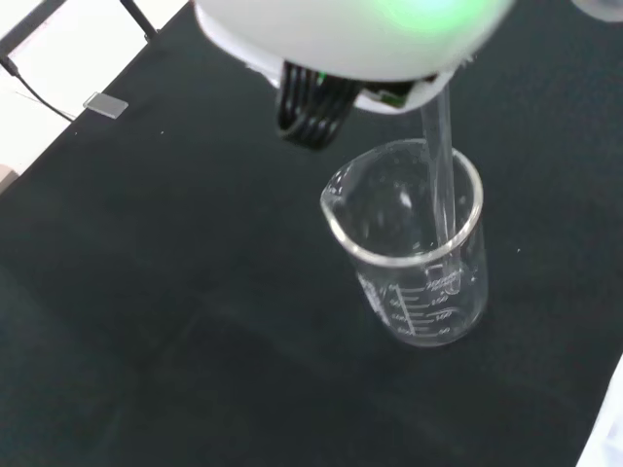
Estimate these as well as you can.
what is distance of the spot at (11, 172) to the camera
In mm, please. Roughly is fine.
From the lens, the spot at (11, 172) is about 526 mm away.
Depth difference? the spot at (529, 89) vs. the spot at (428, 244). In mm, please. Roughly is fine.
The additional distance from the camera to the spot at (529, 89), beyond the spot at (428, 244), is 76 mm.
How far is the spot at (11, 172) to the spot at (428, 244) in mm? Roughly is fine.
A straight line from the spot at (11, 172) to the spot at (428, 244) would be 387 mm long.
For this image, determine the depth of the spot at (268, 247). In mm, please. Roughly is fine.
From where the picture was taken, the spot at (268, 247) is about 394 mm away.
nearer the camera? the spot at (92, 372) or the spot at (562, 425)
In this photo, of the spot at (92, 372) and the spot at (562, 425), the one closer to the camera is the spot at (562, 425).
Checking: how far is the spot at (459, 429) from my camera right now in mm? Roughly is fine.
The spot at (459, 429) has a depth from the camera of 299 mm.
